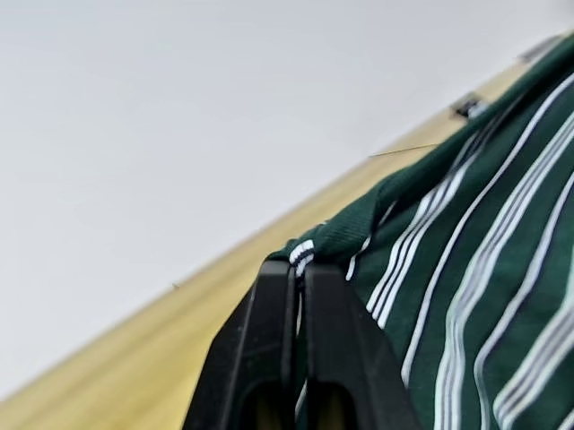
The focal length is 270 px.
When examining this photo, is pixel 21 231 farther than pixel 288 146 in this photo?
No

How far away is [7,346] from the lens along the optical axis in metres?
0.480

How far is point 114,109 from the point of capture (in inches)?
18.89

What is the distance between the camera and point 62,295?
0.508 m

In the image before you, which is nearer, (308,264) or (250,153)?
(308,264)

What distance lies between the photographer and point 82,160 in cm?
47.6

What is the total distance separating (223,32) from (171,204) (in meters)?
0.354

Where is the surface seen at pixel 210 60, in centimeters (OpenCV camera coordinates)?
(-15.8, -33.4, 53.1)

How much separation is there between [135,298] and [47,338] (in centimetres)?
16.0

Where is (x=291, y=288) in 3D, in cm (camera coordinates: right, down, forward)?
(0.0, 1.5, 7.3)

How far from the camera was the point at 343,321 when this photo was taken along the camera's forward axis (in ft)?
0.205

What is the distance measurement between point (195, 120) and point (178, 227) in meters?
0.223

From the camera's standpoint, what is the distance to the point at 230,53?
1.785 feet

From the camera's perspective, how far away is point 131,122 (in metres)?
0.495

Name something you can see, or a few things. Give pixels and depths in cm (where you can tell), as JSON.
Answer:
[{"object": "pale wall", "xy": [180, 107], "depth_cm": 52.7}, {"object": "T-shirt", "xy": [466, 270]}]

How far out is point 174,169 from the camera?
1.798ft

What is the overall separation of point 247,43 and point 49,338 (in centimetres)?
69.6
